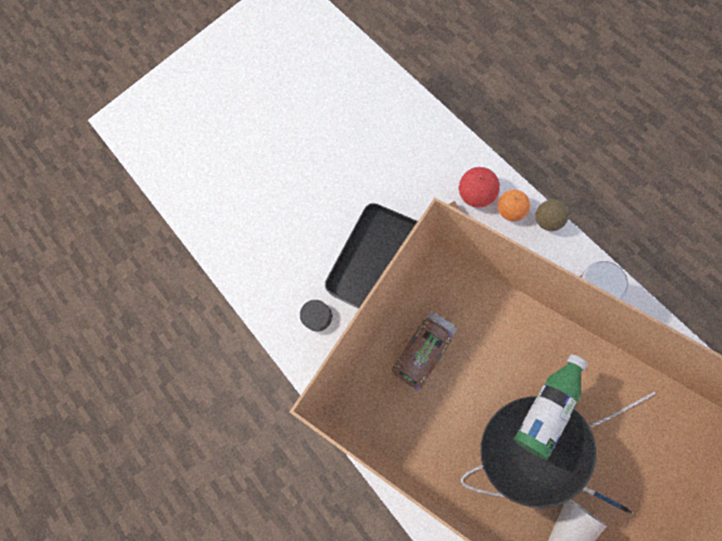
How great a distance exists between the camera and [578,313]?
36.22 inches

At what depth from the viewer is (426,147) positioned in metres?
1.132

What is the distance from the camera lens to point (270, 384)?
1903 millimetres

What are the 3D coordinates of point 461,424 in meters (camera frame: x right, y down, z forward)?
(0.181, 0.276, 0.963)

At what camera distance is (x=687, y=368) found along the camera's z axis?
2.740 ft

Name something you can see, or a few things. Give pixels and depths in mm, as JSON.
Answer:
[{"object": "bowl", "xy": [531, 471], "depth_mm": 900}, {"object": "bottle", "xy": [551, 409], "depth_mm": 839}, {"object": "cap", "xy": [315, 315], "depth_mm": 1039}, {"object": "tray", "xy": [367, 252], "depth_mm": 1085}]

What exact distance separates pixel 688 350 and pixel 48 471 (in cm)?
205.7

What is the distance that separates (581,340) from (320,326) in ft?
1.579

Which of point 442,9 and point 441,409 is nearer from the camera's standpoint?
point 441,409

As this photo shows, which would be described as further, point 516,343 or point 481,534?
point 516,343

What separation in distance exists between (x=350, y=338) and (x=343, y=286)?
222mm

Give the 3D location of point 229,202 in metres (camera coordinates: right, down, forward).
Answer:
(-0.281, -0.145, 1.172)

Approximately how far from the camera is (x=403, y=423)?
98.1 centimetres

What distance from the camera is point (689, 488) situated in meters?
0.875

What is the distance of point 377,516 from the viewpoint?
5.657 feet

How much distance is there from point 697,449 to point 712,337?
998mm

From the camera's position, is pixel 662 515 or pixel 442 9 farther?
pixel 442 9

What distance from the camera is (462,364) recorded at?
992 mm
